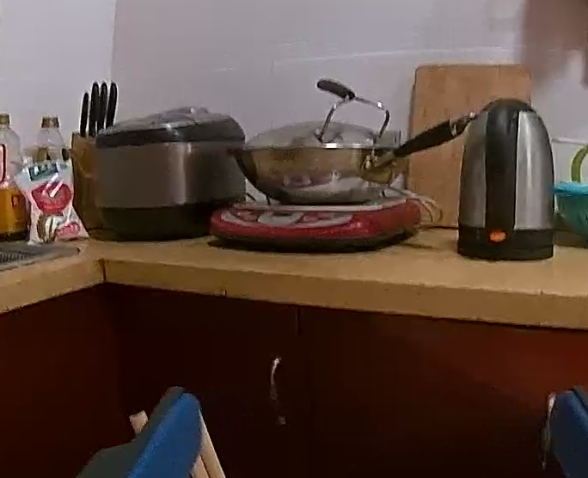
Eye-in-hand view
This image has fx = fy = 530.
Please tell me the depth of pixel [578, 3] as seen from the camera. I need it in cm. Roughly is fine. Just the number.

93

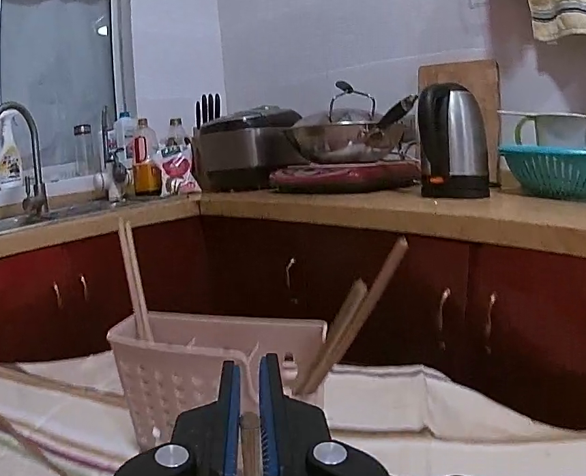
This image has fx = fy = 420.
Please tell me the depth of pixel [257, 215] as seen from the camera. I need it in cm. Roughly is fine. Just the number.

92

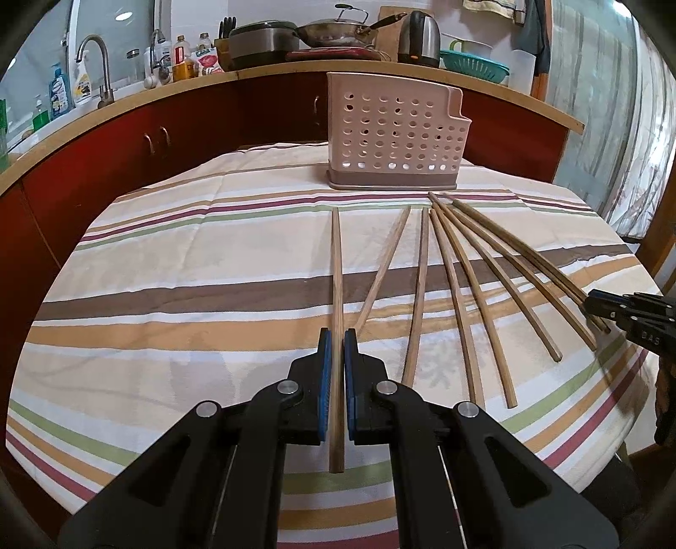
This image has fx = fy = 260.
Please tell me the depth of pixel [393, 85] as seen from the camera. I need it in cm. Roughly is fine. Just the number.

22

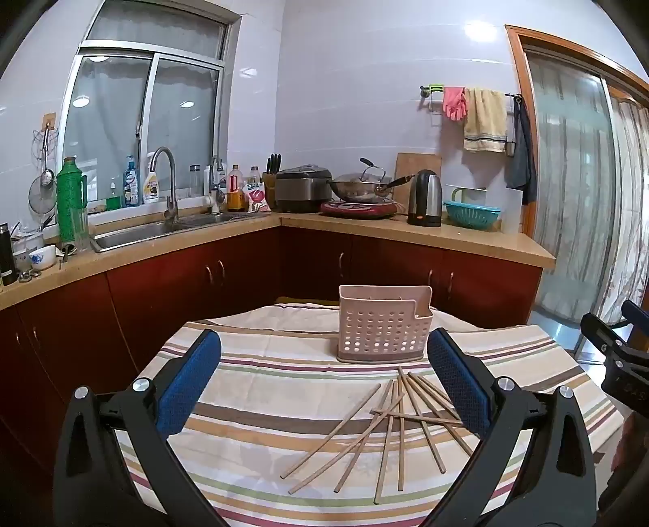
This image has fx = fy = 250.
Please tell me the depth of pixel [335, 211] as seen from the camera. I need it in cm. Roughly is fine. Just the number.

108

